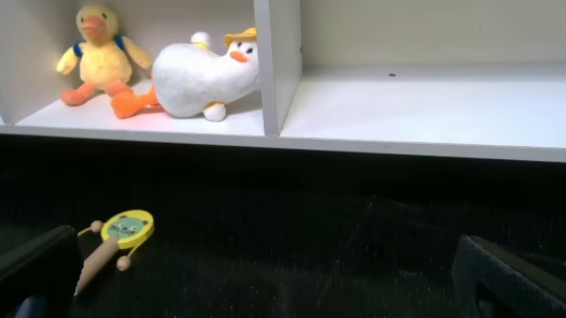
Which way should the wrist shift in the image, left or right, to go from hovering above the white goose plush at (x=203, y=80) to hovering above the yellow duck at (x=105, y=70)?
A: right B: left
B
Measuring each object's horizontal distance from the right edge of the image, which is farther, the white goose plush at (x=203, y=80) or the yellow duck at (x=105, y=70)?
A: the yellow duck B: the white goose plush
A
